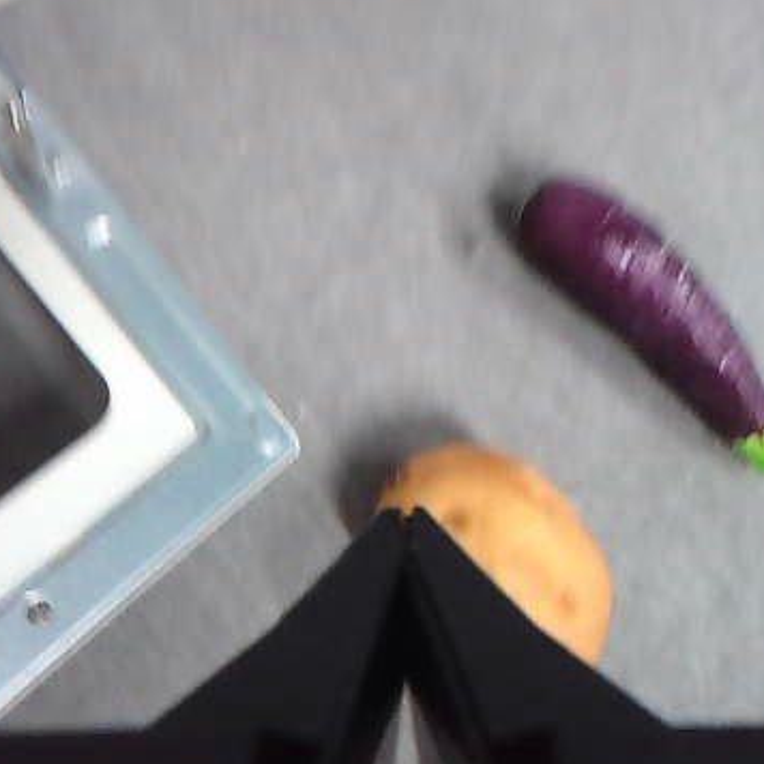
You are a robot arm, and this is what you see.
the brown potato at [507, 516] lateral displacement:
3 cm right
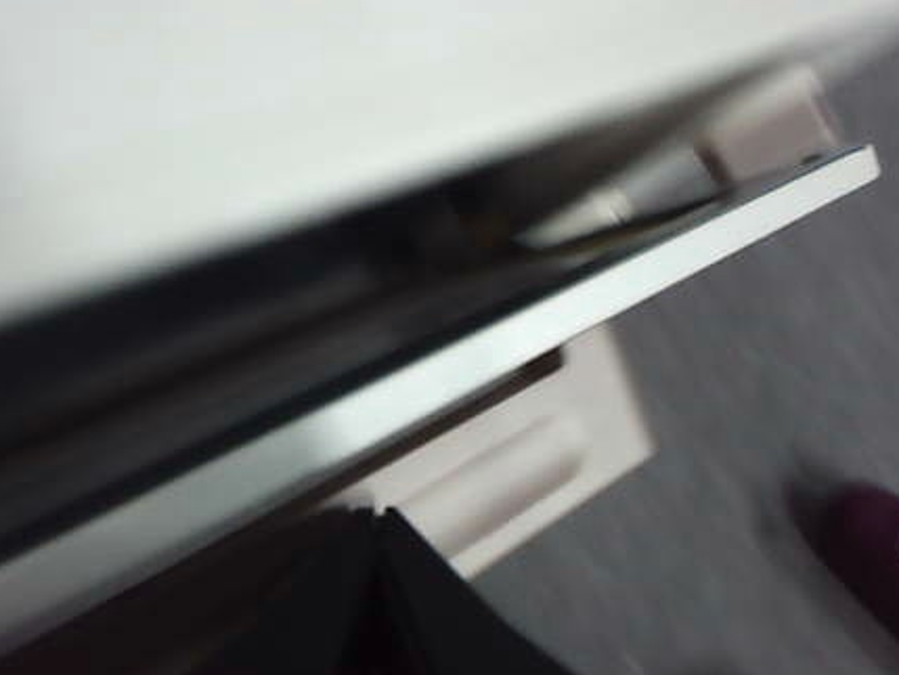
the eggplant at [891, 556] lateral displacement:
22 cm right
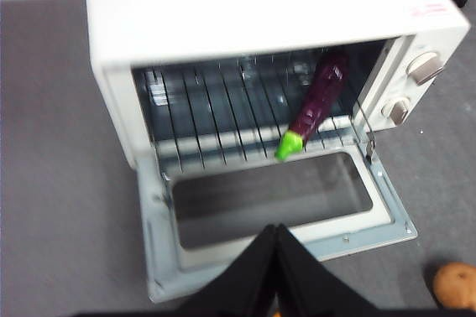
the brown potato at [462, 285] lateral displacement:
20 cm right
